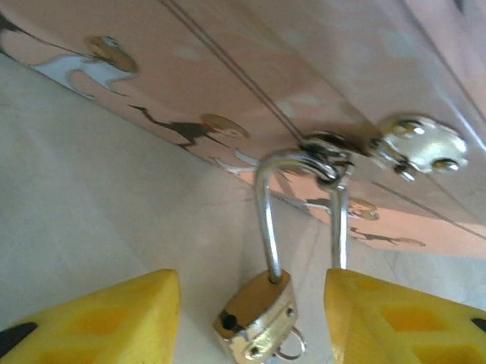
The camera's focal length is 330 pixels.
> What's the spacing between the jaw tips and the padlock seen at (256, 321)? (Unit: centimeters) Just the number.
1.8
> left or right to line up w/ the silver shackle?
right
> Vertical misalignment, gripper frame, to the silver shackle: how much and which way? (Unit: centimeters) Just the number. Positive means down.
-3.9
